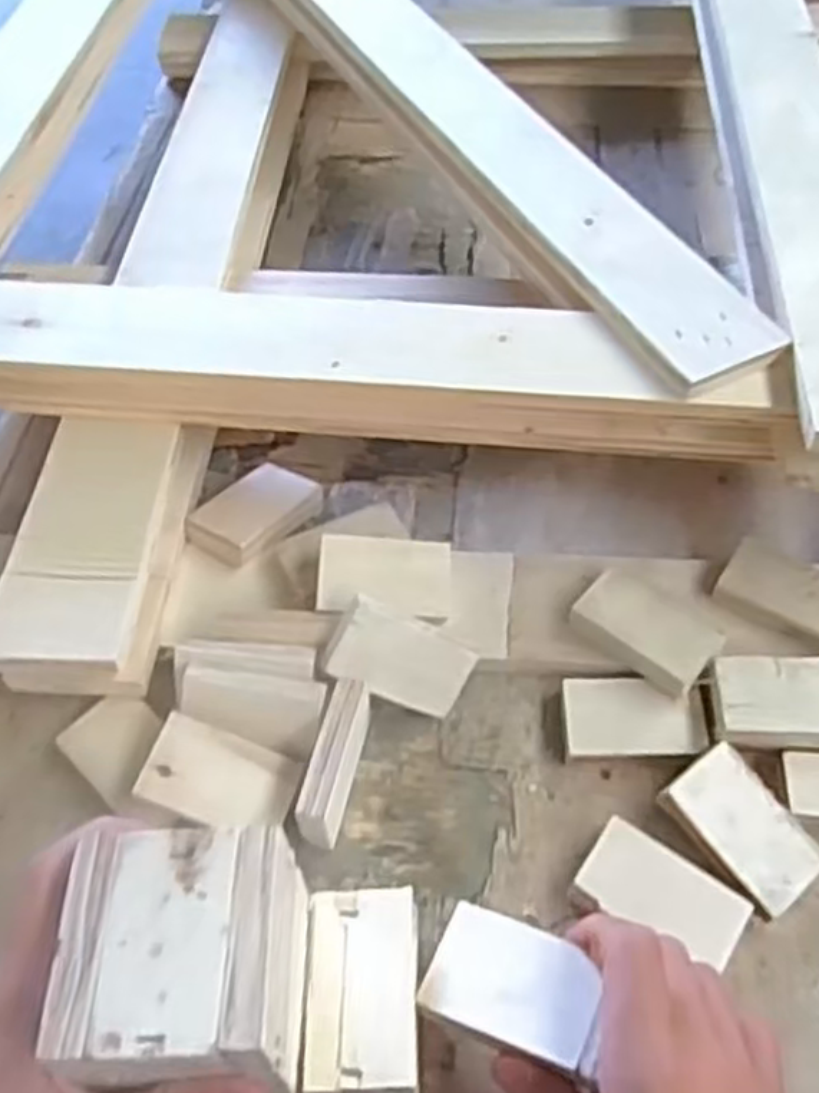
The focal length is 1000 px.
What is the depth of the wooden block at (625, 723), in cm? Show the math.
Edges: (561, 720), (705, 718)
Actual size: about 7.4 cm
Size in pixels = sqrt((705 - 561)^2 + (720 - 718)^2) = 144 px
Distance from the camera = focal length * actual size / size in pixels = 1000 * 7.4 / 144 = 51.4 cm
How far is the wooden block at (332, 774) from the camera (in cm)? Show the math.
Edges: (357, 681), (309, 845)
Actual size: about 8.4 cm
Size in pixels = sqrt((357 - 309)^2 + (845 - 681)^2) = 171 px
Distance from the camera = focal length * actual size / size in pixels = 1000 * 8.4 / 171 = 49.1 cm
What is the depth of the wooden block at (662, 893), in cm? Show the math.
Edges: (588, 854), (741, 936)
Actual size: about 8.0 cm
Size in pixels = sqrt((741 - 588)^2 + (936 - 854)^2) = 174 px
Distance from the camera = focal length * actual size / size in pixels = 1000 * 8.0 / 174 = 46.0 cm
